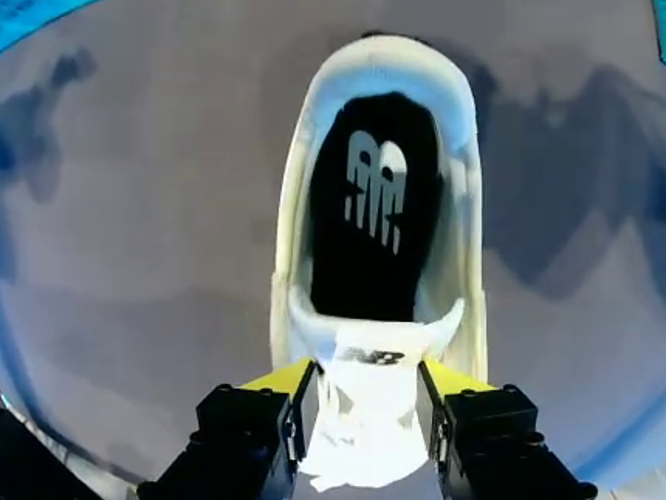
At what distance from the camera does the black insole at (375, 209) appear (mm)? Leave out the unit.
159
At what distance from the camera does the point at (144, 101) appear (mm)? Leave out the unit.
186
At what distance from the camera does the point at (528, 154) appear (mm)? Leave out the unit.
176
At what distance from the camera does the point at (525, 186) appear (mm)? Leave out the unit.
183
At what distance from the camera does the point at (257, 352) appear (mm)? Leave out the unit.
237
At what distance from the camera does the point at (646, 302) appear (mm)? Leave out the unit.
198
